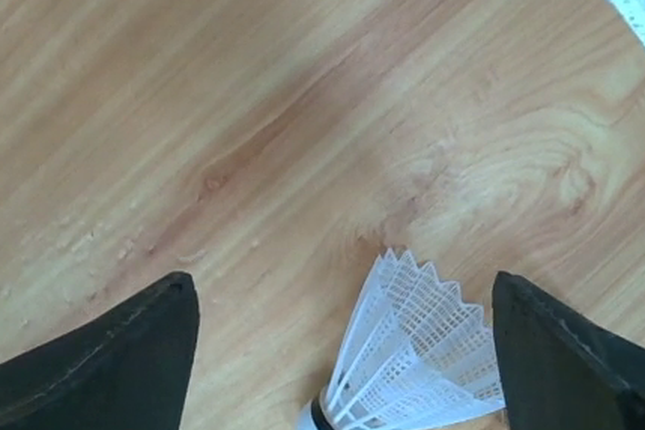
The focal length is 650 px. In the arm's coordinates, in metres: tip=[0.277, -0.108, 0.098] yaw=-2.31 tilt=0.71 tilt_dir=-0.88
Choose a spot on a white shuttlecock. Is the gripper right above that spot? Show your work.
White shuttlecock: pixel (411, 391)
Going straight down, the gripper lands at: (304, 217)
Offset right in the picture ~ 0.034 m
Offset up in the picture ~ -0.055 m
Picture right, in the arm's axes = (cos(yaw), sin(yaw)) = (cos(-2.31), sin(-2.31)) = (-0.674, -0.739)
Picture up, in the arm's axes = (-sin(yaw), cos(yaw)) = (0.739, -0.674)
Move = offset right * picture right + offset up * picture up = 0.034 * (-0.674, -0.739) + (-0.055) * (0.739, -0.674) = (-0.064, 0.012) m
New position = tip + move = (0.277, -0.108) + (-0.064, 0.012) = (0.213, -0.096) m
Length of the move = sqrt((-0.064)**2 + 0.012**2) = 0.065 m
Lined up (within 0.02 m)? 0.065 >= 0.02, so no
